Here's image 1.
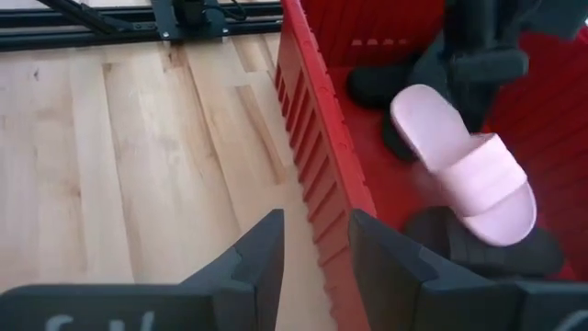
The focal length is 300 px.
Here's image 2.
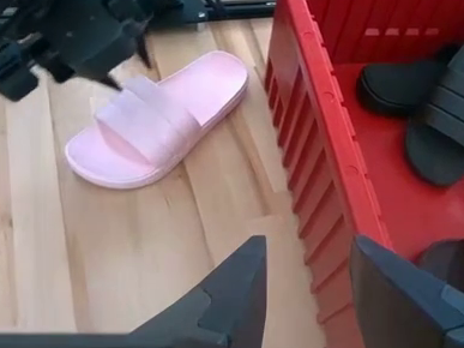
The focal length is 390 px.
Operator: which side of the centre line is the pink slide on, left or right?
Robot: Left
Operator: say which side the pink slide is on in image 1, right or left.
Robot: Right
